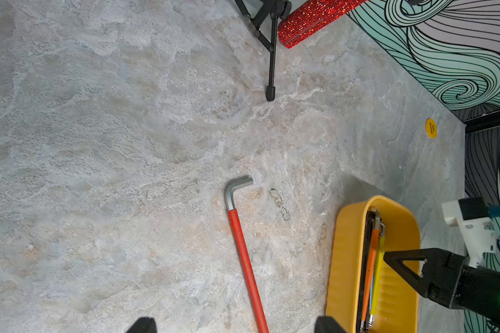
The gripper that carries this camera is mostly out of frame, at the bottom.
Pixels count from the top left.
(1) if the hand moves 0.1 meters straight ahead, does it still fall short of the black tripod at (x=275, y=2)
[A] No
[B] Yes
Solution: B
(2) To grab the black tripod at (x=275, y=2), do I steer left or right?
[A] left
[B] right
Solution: B
